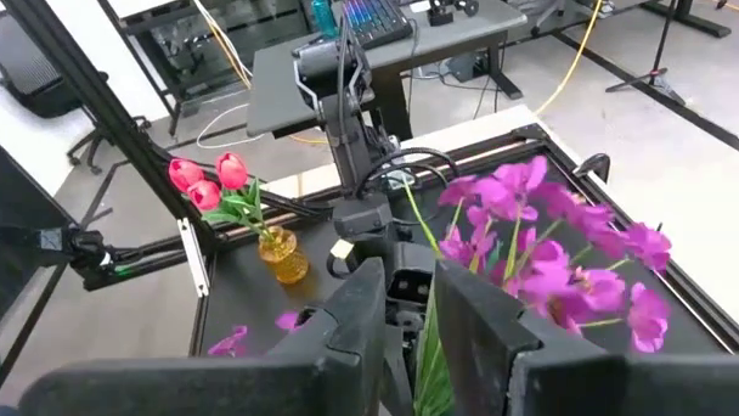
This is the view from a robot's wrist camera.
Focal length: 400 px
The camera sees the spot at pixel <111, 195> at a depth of 10.2 ft.
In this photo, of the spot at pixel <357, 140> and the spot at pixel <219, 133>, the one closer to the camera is the spot at pixel <357, 140>.
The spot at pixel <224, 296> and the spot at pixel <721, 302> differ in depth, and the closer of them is the spot at pixel <721, 302>.
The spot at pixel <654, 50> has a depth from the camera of 8.4 ft.
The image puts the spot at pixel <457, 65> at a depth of 9.7 ft.
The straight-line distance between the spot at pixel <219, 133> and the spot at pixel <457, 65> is 6.4 ft.
